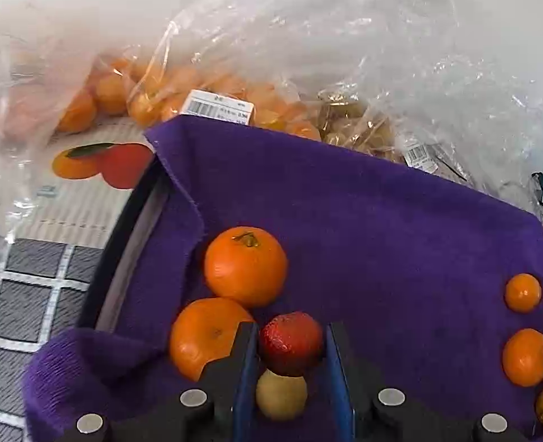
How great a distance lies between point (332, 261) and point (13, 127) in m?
0.233

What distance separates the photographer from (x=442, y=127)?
0.934ft

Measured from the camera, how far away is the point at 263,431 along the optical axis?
13.5 centimetres

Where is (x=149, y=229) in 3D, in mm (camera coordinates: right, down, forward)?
(-70, 4, 188)

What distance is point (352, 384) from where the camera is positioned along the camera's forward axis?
78mm

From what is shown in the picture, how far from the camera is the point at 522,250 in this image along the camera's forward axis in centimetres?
24.1

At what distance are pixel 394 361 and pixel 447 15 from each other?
0.328 metres

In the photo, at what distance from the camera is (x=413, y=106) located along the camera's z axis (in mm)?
288

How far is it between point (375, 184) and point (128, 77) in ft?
0.748

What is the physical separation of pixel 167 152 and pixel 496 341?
0.832ft

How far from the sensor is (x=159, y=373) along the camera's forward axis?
0.142 m

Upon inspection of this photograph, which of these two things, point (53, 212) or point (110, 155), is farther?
point (110, 155)

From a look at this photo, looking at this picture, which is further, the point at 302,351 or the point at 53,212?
the point at 53,212

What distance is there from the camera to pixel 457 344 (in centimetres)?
18.5

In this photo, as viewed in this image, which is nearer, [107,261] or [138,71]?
[107,261]

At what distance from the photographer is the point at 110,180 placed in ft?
0.748

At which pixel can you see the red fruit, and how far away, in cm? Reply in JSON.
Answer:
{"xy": [292, 342], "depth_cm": 10.4}

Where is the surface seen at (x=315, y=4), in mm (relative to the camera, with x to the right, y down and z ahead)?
(35, -189, 254)

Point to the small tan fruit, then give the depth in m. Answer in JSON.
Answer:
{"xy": [280, 394], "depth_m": 0.132}
